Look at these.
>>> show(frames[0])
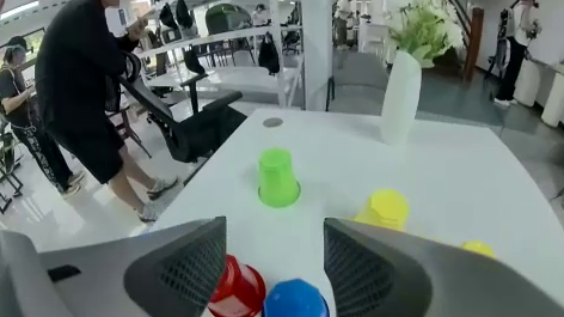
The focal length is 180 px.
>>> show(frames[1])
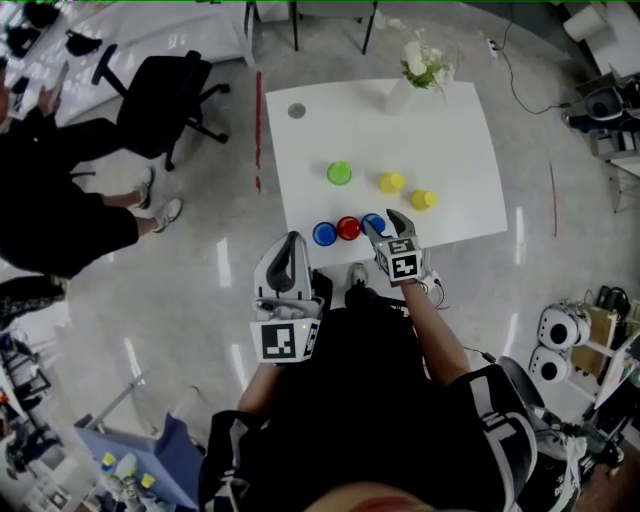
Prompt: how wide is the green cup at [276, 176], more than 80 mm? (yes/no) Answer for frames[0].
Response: no

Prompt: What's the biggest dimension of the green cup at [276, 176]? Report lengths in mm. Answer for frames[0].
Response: 97

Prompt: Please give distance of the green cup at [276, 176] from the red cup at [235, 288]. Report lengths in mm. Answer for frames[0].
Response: 153

